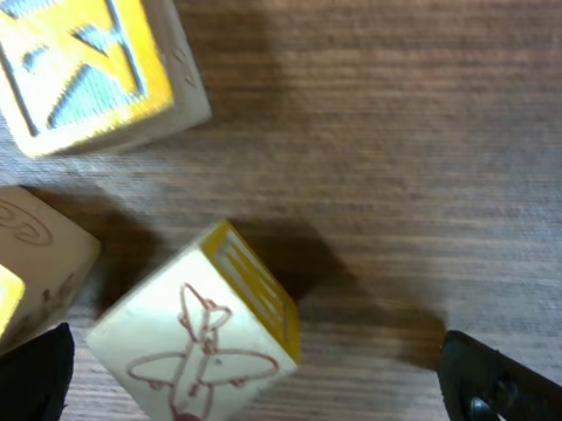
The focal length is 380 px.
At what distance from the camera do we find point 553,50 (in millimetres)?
92

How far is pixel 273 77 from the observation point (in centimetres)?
9.3

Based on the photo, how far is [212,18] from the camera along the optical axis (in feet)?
0.295

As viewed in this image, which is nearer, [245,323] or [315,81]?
[245,323]

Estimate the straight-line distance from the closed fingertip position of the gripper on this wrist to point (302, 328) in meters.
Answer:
0.015

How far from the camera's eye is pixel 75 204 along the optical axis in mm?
98

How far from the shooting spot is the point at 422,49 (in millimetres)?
92

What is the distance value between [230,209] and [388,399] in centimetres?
6.9

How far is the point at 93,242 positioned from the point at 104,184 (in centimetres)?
1.6

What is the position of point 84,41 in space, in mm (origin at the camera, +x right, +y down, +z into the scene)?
(-33, -29, 61)

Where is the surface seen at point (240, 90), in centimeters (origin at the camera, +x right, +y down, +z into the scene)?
(-1.0, -3.0, 9.3)

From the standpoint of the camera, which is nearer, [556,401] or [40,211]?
[556,401]

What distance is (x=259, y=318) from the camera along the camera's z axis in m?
0.071

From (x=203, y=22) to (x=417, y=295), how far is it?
8.8cm

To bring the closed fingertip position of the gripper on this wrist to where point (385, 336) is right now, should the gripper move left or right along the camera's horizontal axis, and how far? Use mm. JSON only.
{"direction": "right", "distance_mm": 34}

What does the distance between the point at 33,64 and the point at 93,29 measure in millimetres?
13

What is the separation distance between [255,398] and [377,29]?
3.38 inches

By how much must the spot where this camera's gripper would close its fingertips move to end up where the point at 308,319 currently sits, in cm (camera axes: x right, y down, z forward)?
(1.4, -0.5, 0.8)

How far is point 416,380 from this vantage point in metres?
0.106

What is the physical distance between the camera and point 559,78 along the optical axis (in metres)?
0.093

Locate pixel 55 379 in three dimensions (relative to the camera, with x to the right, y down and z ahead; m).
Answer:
(-0.052, 0.039, 0.083)

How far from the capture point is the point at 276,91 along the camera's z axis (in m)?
0.093

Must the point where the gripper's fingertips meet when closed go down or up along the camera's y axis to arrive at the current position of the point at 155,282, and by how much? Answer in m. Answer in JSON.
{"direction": "up", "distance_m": 0.021}

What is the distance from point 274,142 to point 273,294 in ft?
0.123

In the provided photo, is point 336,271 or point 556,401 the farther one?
point 336,271
